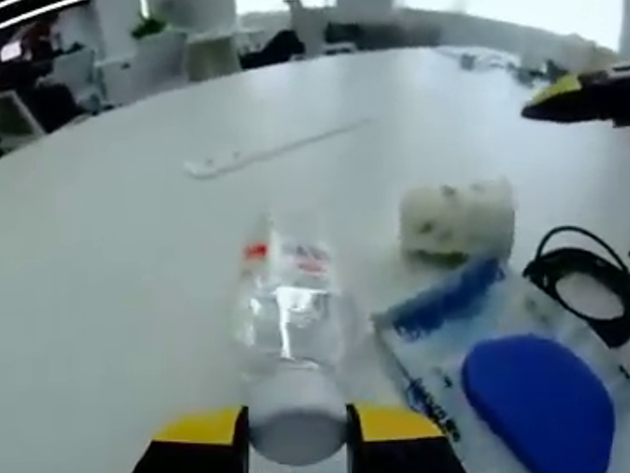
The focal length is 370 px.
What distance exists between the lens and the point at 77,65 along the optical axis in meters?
2.111

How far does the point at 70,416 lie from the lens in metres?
0.171

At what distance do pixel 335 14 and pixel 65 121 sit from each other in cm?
234.8

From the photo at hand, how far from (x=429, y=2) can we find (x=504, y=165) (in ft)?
7.948

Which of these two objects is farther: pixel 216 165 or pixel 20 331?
pixel 216 165

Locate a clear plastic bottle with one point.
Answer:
[287, 323]

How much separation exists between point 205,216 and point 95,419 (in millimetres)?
222

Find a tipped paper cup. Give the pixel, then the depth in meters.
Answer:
[457,218], 0.245 meters

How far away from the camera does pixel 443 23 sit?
2.168 metres

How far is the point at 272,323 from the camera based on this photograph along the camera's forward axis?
139 mm

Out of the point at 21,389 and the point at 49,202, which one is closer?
the point at 21,389

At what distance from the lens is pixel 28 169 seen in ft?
1.759

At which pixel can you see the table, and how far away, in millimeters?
[39,274], 286 millimeters

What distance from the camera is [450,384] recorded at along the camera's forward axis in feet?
0.597

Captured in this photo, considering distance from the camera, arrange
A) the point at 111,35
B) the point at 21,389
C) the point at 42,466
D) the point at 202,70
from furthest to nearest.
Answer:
1. the point at 111,35
2. the point at 202,70
3. the point at 21,389
4. the point at 42,466

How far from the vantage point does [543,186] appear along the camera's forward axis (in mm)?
383

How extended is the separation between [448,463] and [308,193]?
0.323 meters

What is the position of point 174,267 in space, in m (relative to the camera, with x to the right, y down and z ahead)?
(-0.115, 0.025, 0.289)

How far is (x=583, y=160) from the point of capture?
0.456m

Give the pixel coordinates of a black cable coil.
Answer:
(588, 289)

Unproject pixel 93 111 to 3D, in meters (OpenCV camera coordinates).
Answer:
(-1.260, -0.740, 1.784)

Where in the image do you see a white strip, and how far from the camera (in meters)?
(266, 148), 0.487 meters
